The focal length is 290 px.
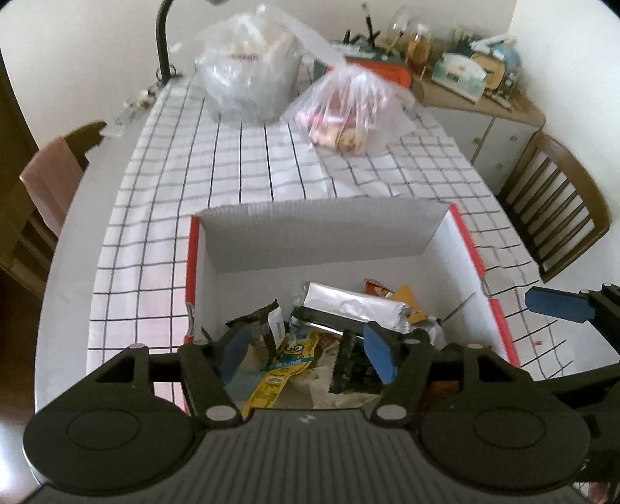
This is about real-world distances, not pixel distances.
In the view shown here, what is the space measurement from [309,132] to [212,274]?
320 millimetres

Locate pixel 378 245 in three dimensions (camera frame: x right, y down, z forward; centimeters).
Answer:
(8.8, -1.5, 34.9)

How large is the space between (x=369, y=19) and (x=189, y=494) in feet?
2.18

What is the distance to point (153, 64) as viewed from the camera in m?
0.64

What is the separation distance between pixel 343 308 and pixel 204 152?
38.6 cm

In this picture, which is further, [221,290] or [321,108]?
[321,108]

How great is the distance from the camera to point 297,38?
1.112 feet

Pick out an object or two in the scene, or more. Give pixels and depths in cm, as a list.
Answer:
- table (65,271): 32.9 cm
- checked tablecloth (271,163): 47.0 cm

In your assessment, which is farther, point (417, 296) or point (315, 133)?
point (315, 133)

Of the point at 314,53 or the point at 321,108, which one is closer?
the point at 314,53

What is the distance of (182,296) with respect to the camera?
328 millimetres

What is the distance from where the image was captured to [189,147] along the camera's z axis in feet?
1.60

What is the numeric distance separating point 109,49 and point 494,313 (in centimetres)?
107.1

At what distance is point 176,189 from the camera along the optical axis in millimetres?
424

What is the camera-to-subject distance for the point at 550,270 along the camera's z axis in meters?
0.78

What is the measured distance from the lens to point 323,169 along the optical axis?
448mm

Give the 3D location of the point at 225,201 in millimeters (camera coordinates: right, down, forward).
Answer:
(-121, -85, 416)

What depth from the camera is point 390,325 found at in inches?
10.00
